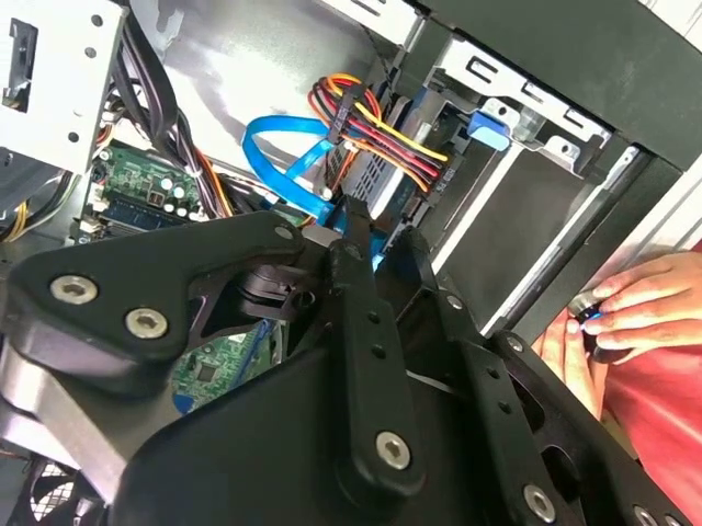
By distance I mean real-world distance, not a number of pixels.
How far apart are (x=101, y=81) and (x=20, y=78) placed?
2.5 cm

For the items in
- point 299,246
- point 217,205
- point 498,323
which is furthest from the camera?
point 217,205

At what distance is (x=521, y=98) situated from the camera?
162 millimetres

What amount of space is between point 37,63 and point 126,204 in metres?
0.182

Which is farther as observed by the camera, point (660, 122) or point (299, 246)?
point (660, 122)

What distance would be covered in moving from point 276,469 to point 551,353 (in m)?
0.450

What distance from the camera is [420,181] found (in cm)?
18.5

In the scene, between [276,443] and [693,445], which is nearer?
[276,443]

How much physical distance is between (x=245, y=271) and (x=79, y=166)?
0.099 meters

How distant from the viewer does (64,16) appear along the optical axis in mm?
134

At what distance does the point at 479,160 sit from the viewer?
7.46 inches

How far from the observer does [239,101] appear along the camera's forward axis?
30.7 centimetres

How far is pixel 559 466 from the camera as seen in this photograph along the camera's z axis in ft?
0.306

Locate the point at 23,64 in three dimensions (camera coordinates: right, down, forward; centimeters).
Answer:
(-10.5, -6.4, 13.9)

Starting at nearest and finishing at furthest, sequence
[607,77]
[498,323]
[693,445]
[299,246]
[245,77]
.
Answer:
[299,246], [607,77], [498,323], [245,77], [693,445]

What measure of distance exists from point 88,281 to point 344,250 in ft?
0.204

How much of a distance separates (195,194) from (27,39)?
0.599ft

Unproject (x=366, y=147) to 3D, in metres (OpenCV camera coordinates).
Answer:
(0.008, -0.048, 0.182)

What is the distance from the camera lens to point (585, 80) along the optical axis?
15.6 cm

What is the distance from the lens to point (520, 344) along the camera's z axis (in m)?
0.119

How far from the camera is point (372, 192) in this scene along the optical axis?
0.708ft

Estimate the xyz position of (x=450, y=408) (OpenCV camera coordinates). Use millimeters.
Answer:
(20, 29, 87)

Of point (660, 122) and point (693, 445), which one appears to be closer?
point (660, 122)
